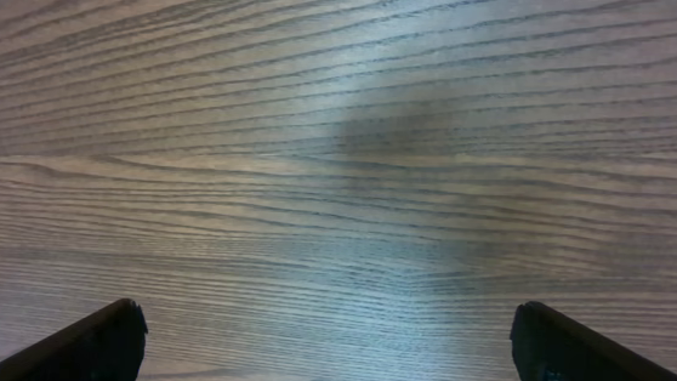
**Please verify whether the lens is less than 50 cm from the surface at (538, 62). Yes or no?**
Yes.

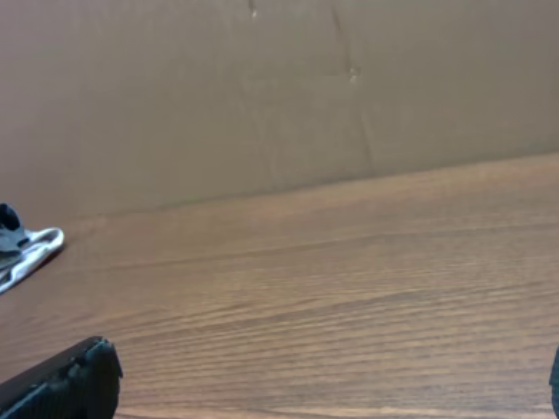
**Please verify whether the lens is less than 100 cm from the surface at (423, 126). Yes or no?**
Yes.

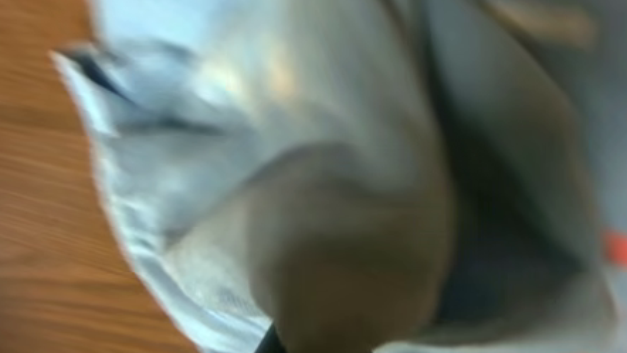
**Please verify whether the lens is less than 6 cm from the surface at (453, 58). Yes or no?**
No.

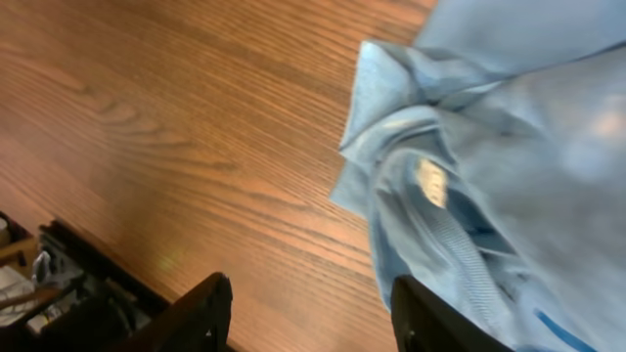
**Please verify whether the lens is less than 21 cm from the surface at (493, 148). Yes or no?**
Yes.

